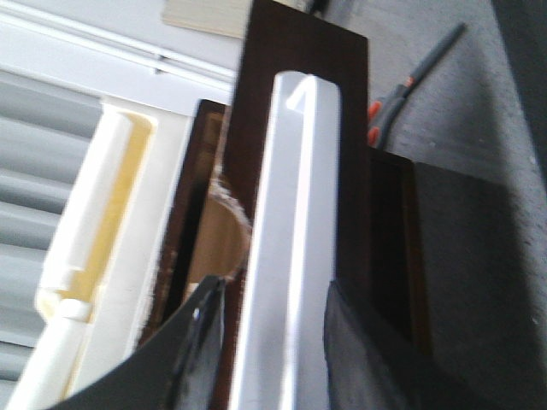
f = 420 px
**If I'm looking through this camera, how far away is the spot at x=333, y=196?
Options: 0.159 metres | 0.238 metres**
0.159 metres

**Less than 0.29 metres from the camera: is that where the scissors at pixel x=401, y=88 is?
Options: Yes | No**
No

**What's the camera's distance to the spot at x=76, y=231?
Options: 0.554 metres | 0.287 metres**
0.287 metres

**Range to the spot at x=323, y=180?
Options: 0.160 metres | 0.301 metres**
0.160 metres

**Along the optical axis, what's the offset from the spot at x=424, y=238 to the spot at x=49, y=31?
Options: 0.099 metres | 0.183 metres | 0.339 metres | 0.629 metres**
0.629 metres

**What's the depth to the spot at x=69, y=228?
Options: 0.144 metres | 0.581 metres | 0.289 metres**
0.289 metres

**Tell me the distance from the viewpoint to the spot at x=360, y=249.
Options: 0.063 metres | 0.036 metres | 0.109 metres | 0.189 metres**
0.189 metres

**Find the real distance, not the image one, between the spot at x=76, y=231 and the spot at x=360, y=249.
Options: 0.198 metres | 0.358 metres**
0.198 metres

